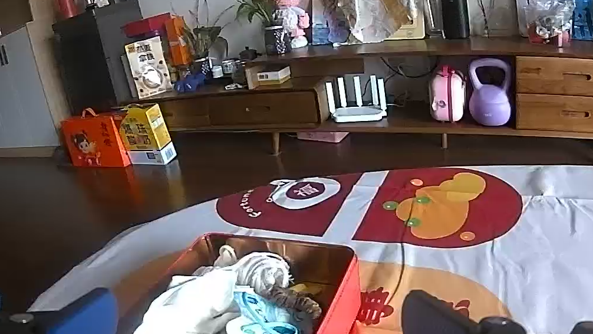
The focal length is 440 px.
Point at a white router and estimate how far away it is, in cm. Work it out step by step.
Location: (345, 114)
Opposite edges: (355, 75), (357, 121)
Size in pixels = sqrt((357 - 355)^2 + (121 - 75)^2) = 46 px
True size: about 21.0 cm
Distance from the camera = focal length * true size / size in pixels = 440 * 21.0 / 46 = 200.9 cm
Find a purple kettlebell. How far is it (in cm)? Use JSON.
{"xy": [488, 103], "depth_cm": 153.2}
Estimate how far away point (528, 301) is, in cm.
37.1
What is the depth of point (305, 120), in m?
1.940
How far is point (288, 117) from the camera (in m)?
1.969
